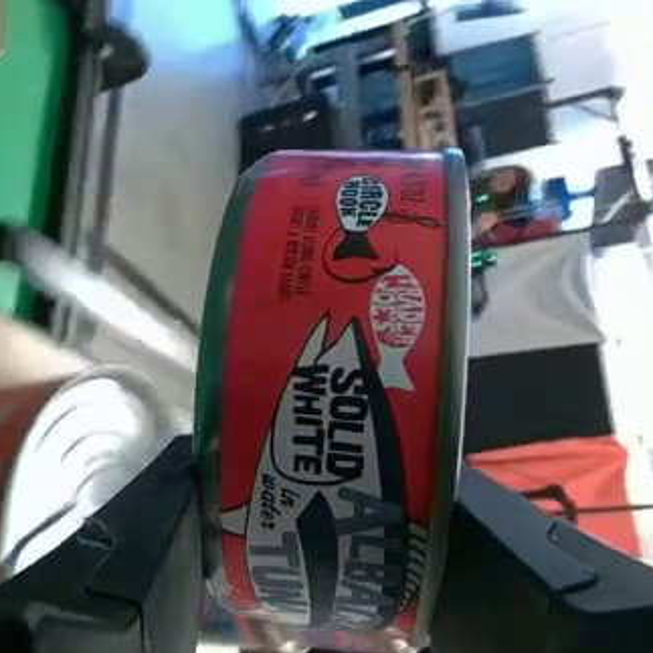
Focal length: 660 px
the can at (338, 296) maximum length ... 0.070 m.
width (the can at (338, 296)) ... 0.032 m.
